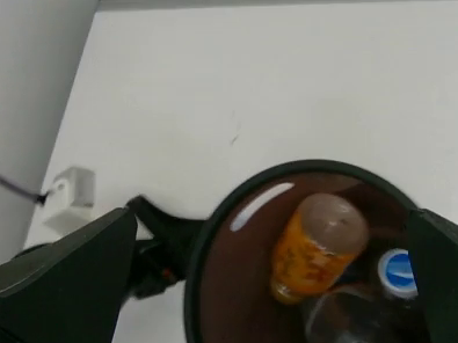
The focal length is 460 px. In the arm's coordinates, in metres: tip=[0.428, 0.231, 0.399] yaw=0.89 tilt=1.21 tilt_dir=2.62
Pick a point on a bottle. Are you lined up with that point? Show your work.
Bottle: pixel (324, 234)
Going straight down, the gripper lands at: (381, 262)
Gap right in the image ≈ -0.049 m
Gap up in the image ≈ 0.026 m
Image right, in the arm's axes = (cos(yaw), sin(yaw)) = (cos(0.89), sin(0.89)) = (0.629, 0.777)
Image up, in the arm's axes = (-sin(yaw), cos(yaw)) = (-0.777, 0.629)
Move = gap right × image right + gap up × image up = -0.049 × (0.629, 0.777) + 0.026 × (-0.777, 0.629) = (-0.051, -0.022) m
Target = tip + move = (0.428, 0.231) + (-0.051, -0.022) = (0.377, 0.209) m
Distance to move = √((-0.051)² + (-0.022)²) = 0.056 m
Lined up (within 0.02 m)? 0.056 ≥ 0.02, so no
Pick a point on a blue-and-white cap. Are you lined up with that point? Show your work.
Blue-and-white cap: pixel (393, 268)
Going straight down, the gripper lands at: (381, 262)
Gap right in the image ≈ 0.009 m
Gap up in the image ≈ -0.004 m
Image right, in the arm's axes = (cos(yaw), sin(yaw)) = (cos(0.89), sin(0.89)) = (0.629, 0.777)
Image up, in the arm's axes = (-sin(yaw), cos(yaw)) = (-0.777, 0.629)
Move = gap right × image right + gap up × image up = 0.009 × (0.629, 0.777) + (-0.004) × (-0.777, 0.629) = (0.009, 0.004) m
Target = tip + move = (0.428, 0.231) + (0.009, 0.004) = (0.437, 0.235) m
Distance to move = √(0.009² + 0.004²) = 0.010 m
Lined up (within 0.02 m)? 0.010 < 0.02, so yes
